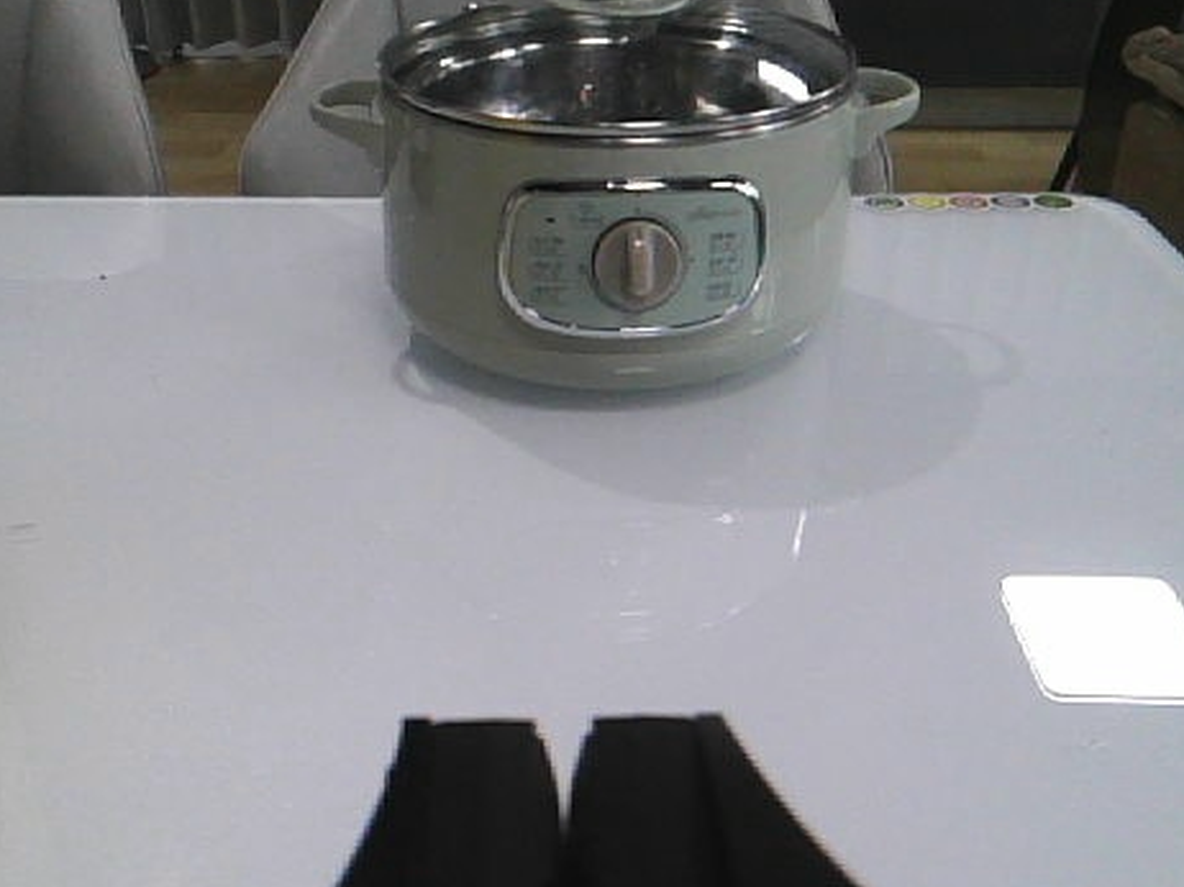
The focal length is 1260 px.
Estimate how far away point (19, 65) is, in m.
0.948
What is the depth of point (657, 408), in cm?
62.8
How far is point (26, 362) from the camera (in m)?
0.672
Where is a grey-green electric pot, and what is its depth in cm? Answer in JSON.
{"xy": [626, 232], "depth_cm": 55.2}
